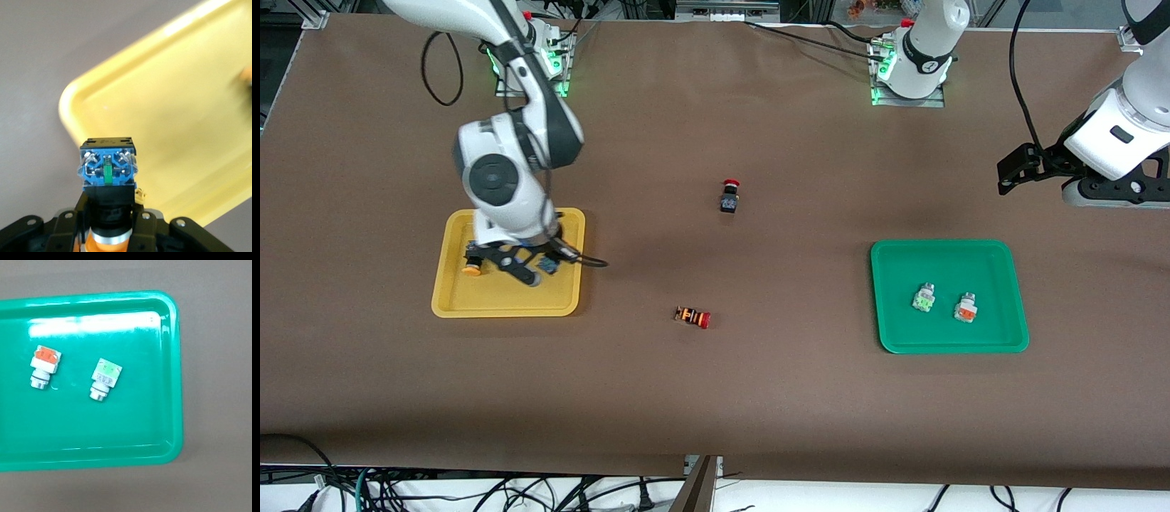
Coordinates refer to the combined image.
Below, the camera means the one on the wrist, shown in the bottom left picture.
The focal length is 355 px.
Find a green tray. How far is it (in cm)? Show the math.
Pixel: (74, 452)
Opposite edges: (67, 296), (78, 468)
Span in the image = √((78 - 67)² + (468 - 296)²) = 172 px
True span ≈ 26.3 cm
Distance = focal length · true span / span in the image = 355 · 26.3 / 172 = 54.3 cm
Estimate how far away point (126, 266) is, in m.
0.55
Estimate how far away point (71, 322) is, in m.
0.56
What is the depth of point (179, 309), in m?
0.55
